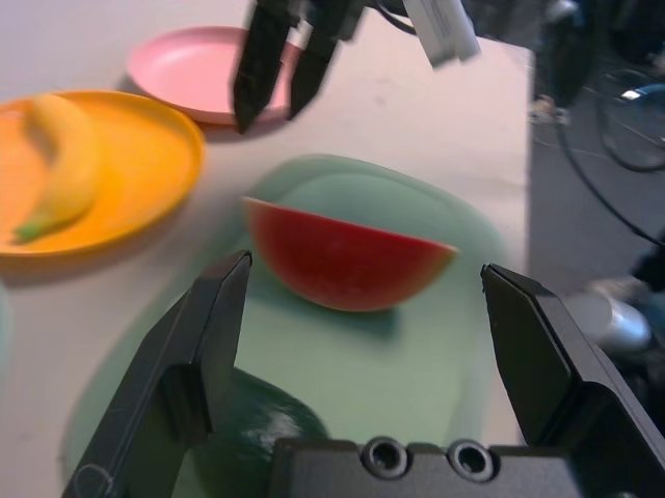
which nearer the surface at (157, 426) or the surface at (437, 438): the surface at (157, 426)
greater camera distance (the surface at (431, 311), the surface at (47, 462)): the surface at (431, 311)
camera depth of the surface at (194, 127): 376 mm
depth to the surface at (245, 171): 374 mm
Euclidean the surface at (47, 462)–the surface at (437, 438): 208 mm
